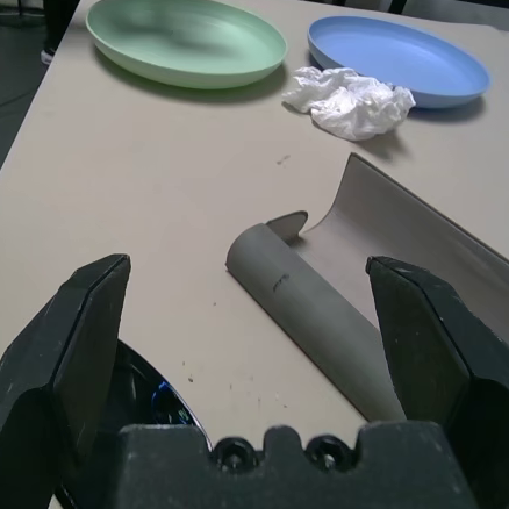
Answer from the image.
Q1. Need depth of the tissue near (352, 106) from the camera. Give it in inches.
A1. 14.4 in

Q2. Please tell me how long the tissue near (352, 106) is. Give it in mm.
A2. 90 mm

